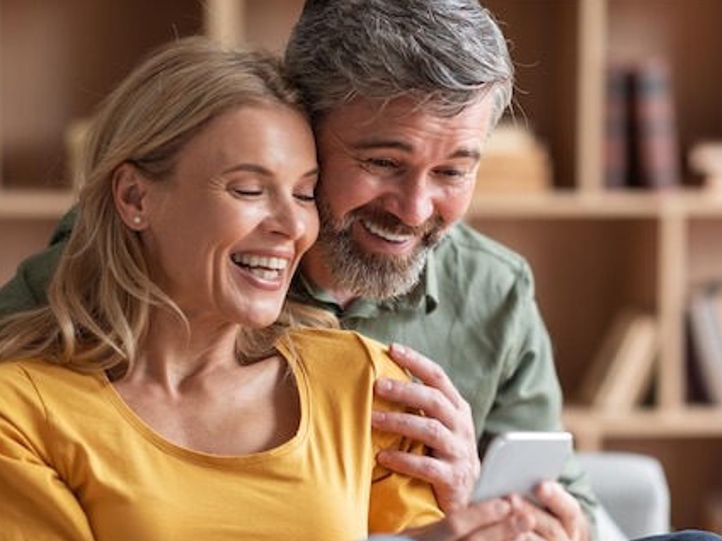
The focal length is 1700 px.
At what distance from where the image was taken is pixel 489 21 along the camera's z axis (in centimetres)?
201

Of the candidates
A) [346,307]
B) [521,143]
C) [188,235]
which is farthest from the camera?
[521,143]

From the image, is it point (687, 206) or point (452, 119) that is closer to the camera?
point (452, 119)

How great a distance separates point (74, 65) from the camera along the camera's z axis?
361 cm

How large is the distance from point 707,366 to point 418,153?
1.70 m

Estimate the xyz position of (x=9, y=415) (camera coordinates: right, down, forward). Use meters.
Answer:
(-0.35, 0.14, 1.69)

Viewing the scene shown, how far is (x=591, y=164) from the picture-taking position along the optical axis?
3444 mm

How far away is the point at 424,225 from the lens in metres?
2.03

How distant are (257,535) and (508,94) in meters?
0.67

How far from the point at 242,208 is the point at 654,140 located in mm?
1869

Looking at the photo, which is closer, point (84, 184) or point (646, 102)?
point (84, 184)

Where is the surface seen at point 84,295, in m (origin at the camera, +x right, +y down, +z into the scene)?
(-0.30, 0.03, 1.86)

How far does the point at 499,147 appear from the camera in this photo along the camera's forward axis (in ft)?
11.2

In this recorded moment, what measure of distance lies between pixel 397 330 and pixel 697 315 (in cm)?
146

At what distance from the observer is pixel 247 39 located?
3.60 metres

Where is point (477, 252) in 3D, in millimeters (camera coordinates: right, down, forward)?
(156, -24, 2276)

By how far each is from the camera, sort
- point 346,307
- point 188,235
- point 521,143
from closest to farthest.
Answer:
point 188,235, point 346,307, point 521,143

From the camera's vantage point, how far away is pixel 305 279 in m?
2.12

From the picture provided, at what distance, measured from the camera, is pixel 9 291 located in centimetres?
207

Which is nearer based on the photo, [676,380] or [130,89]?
[130,89]

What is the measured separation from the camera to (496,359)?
2199 millimetres

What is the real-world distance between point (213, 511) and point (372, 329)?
1.71 ft

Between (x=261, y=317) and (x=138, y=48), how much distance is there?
6.38ft
